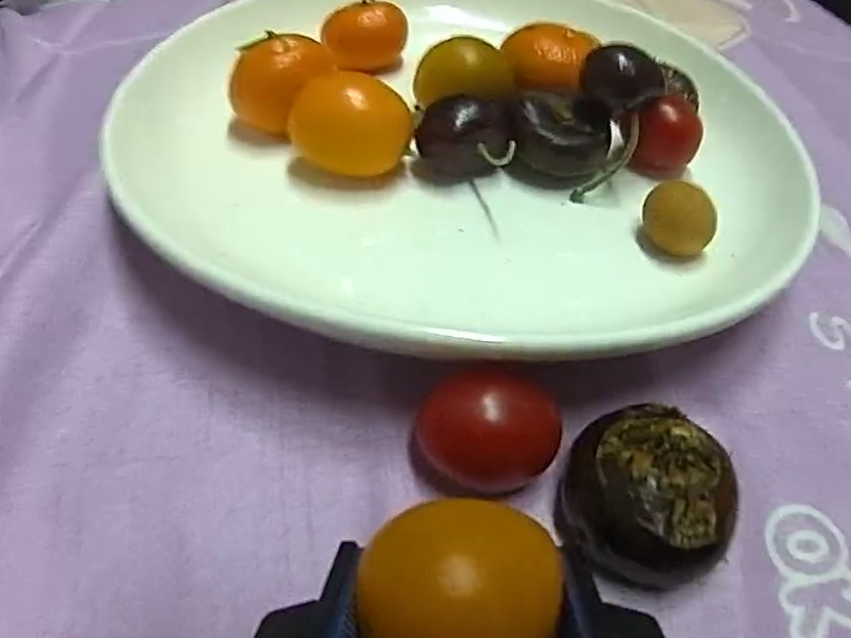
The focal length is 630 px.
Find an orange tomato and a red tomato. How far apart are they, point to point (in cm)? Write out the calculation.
Orange tomato: pixel (458, 596), depth ≈ 9.5 cm
Red tomato: pixel (487, 429), depth ≈ 13.3 cm
Gap in the image plane ≈ 2.5 cm
Depth gap = 13.3 - 9.5 = 3.8 cm
Total distance = √(gap in the image plane² + depth gap²) = √(2.5² + 3.8²) = 4.5 cm
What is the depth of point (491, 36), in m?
0.273
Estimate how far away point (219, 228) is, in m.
0.175
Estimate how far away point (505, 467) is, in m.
0.135
